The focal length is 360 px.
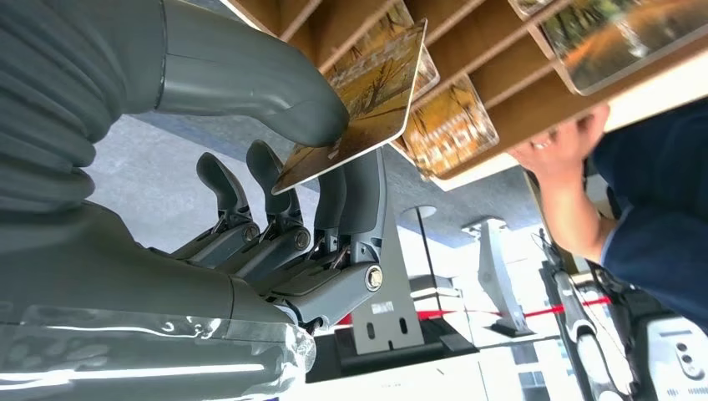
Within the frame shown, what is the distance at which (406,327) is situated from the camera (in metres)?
1.004

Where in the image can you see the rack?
(501, 93)
